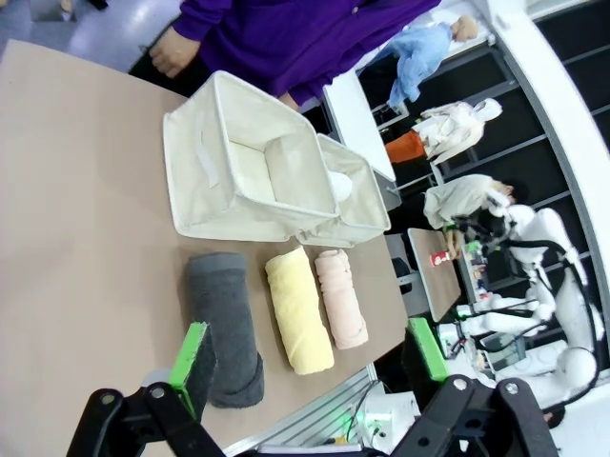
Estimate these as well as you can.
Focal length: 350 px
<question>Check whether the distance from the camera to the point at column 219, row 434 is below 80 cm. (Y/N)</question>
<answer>Y</answer>
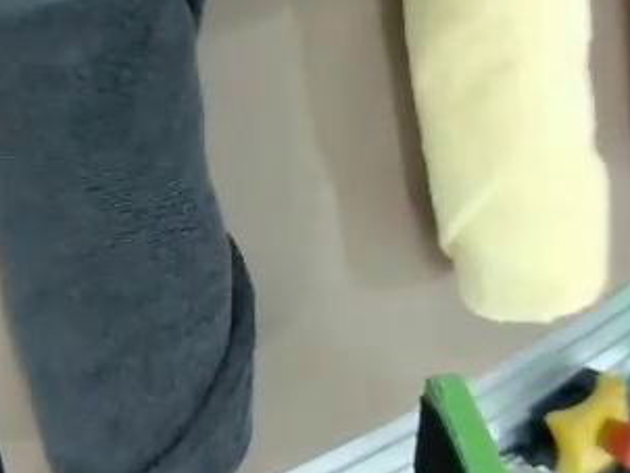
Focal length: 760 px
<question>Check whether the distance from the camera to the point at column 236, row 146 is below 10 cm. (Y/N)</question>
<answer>N</answer>
